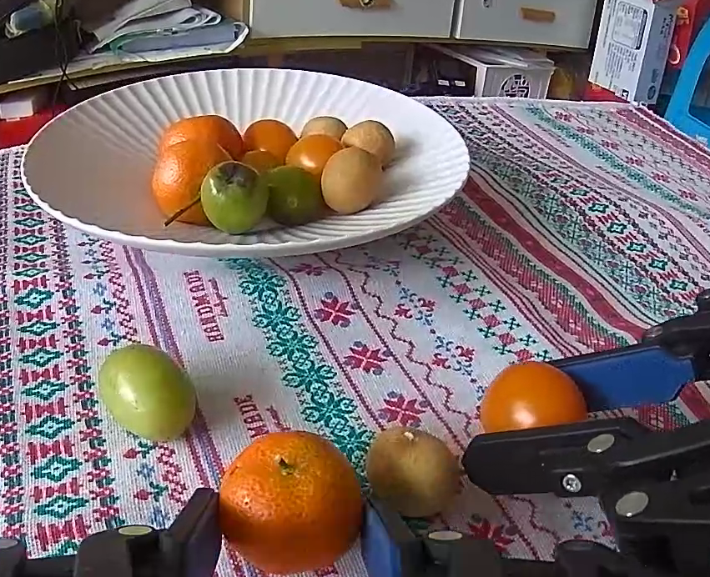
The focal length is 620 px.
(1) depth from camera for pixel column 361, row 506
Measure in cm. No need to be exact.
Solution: approximately 12 centimetres
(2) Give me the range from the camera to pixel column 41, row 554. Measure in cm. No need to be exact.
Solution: approximately 12 centimetres
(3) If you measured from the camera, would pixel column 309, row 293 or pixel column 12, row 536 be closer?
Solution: pixel column 12, row 536
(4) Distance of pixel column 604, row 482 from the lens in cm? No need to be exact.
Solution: approximately 11 centimetres
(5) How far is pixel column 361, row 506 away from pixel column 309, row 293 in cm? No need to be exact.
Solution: approximately 10 centimetres
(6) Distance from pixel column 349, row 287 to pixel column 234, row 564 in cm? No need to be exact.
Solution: approximately 11 centimetres
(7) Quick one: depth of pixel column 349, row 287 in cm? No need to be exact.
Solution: approximately 22 centimetres
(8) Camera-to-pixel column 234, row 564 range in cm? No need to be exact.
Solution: approximately 13 centimetres
